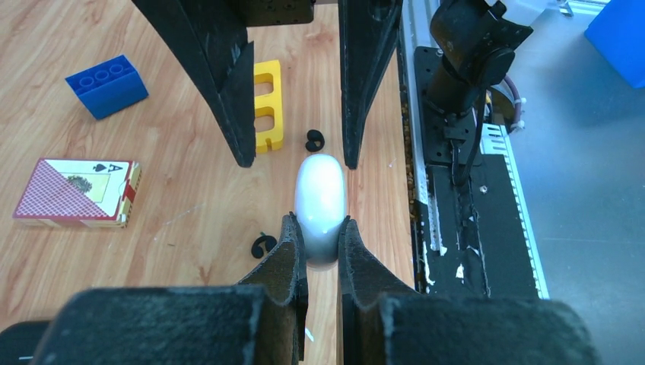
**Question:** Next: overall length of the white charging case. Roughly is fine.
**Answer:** 5 centimetres

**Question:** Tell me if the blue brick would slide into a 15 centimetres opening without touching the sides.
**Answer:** yes

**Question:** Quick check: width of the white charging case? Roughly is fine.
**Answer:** 2 centimetres

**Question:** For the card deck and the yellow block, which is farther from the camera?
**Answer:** the yellow block

